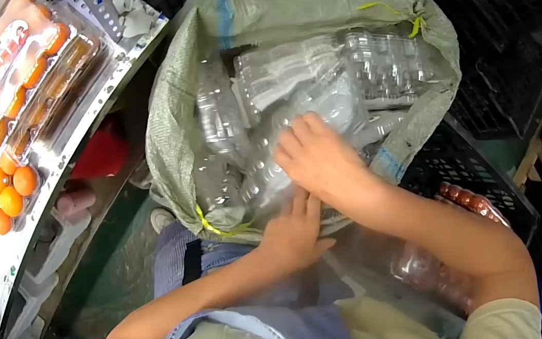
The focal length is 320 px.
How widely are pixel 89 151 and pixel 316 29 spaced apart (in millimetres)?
725

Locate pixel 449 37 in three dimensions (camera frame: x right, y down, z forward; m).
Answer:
(0.304, -0.224, 0.443)

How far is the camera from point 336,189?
0.320 m

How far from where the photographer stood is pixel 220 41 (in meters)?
0.449

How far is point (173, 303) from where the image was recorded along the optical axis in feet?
1.100

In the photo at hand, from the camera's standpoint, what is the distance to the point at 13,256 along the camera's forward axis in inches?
16.47

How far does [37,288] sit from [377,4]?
1.216 metres

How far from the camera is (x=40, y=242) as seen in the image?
866 millimetres

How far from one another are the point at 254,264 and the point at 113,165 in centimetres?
84.7

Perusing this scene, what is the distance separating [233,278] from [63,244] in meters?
0.825

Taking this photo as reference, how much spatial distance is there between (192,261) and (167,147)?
0.228 metres

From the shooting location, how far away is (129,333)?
0.305 metres

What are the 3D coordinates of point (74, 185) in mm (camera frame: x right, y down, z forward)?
(-660, 59, 908)

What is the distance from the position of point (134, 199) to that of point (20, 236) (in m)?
0.932

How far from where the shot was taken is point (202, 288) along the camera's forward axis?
34.8 cm

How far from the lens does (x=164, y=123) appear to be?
376 millimetres

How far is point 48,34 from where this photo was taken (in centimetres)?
31.2

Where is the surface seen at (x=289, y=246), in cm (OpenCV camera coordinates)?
(2.3, 9.7, 38.8)
